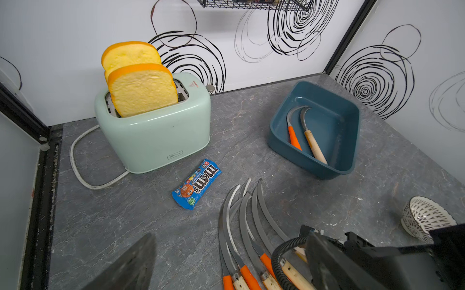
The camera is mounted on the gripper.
Query: Determine the left-right offset of the toaster near (152, 138) from the fingertips.
a: right by 158 millimeters b: left by 158 millimeters
Result: b
Query: For alignment with the orange-handled sickle near (251, 280), is a rightward move of the end effector required?
a: Yes b: No
Result: a
Query: What is the forward (approach-axis) distance from the jaw tips to the toaster near (152, 138)?
a: 57 millimeters b: 28 millimeters c: 237 millimeters d: 116 millimeters
Result: c
